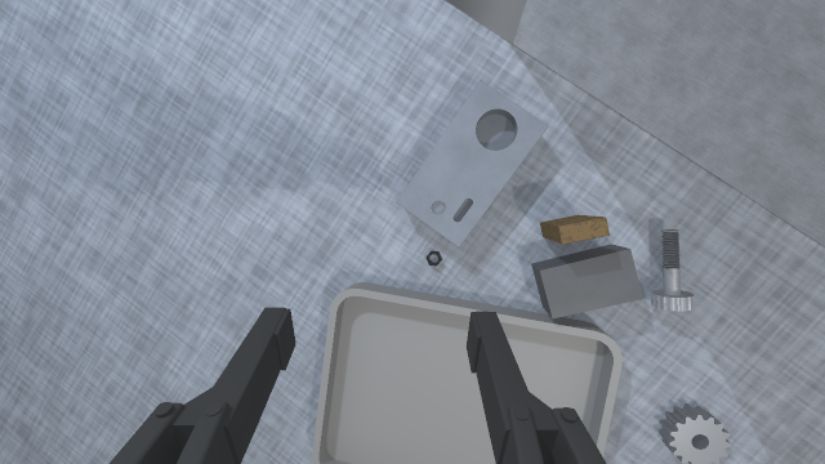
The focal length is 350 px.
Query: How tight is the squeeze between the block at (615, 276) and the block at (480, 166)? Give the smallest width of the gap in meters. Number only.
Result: 0.063
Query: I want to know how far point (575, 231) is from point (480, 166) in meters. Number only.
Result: 0.089
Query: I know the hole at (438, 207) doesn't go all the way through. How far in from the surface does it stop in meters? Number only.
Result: 0.004
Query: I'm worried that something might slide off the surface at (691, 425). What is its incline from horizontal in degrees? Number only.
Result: 3
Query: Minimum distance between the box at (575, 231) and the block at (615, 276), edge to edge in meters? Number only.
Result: 0.019
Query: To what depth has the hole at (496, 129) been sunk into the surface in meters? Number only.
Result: 0.017
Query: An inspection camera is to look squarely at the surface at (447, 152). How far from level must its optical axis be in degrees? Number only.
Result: 90
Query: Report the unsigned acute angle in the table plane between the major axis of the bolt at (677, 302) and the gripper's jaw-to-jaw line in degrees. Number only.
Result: 84
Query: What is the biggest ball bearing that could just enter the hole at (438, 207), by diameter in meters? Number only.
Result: 0.012
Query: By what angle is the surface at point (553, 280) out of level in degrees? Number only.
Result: 0
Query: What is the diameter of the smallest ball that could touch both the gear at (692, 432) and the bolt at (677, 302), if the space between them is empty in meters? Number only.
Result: 0.092
